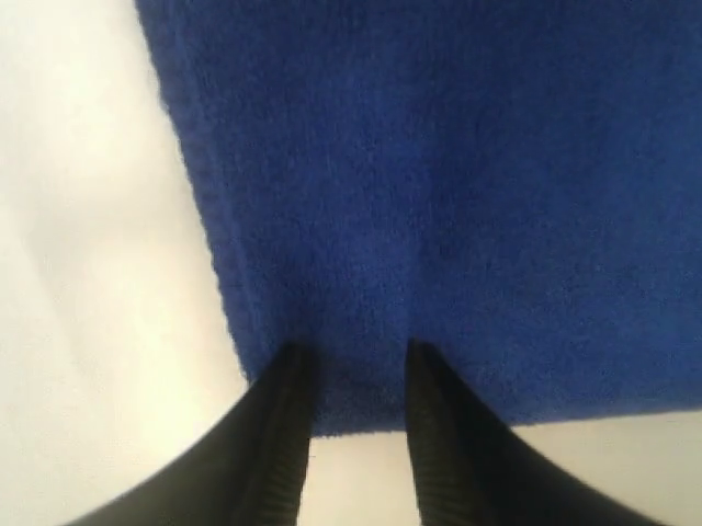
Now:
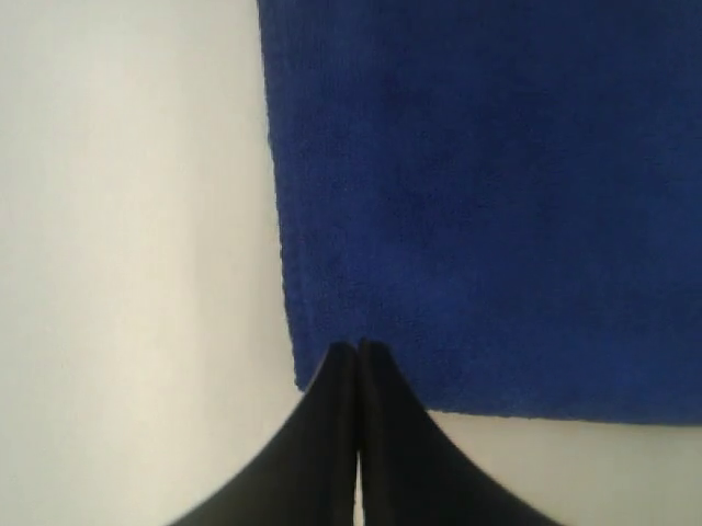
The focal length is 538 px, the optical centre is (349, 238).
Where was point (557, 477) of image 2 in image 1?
[592, 459]
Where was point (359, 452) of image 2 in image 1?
on the gripper
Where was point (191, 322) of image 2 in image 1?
[113, 356]
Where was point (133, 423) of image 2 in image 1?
[69, 477]
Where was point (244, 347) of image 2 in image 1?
[190, 375]
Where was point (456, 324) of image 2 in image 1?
[465, 319]
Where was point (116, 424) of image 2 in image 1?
[49, 480]
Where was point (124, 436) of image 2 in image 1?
[62, 491]
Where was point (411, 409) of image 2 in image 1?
on the gripper
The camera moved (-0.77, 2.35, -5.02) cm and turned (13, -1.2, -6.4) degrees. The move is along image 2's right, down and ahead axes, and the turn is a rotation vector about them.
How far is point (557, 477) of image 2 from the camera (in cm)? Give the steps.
In image 1: (592, 459)
Lens distortion: small
Corrected for the turn = (592, 459) rotated by (-13, 1.2, 6.4) degrees = (604, 655)
Disparity in y = 655 - 477 = 178 px
Pixels from centre = 655 - 238 = 417 px
Depth = (focal length × move down - pixels from centre × move ahead) / disparity = (538 × 2.35 - 417 × (-5.02)) / 178 = (1264.3 - (-2093.34)) / 178 = 3357.64 / 178 = 18.9 cm
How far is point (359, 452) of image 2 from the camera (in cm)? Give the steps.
In image 1: it moves with the camera, so can't triangulate
Estimated depth ≈ 9.1 cm
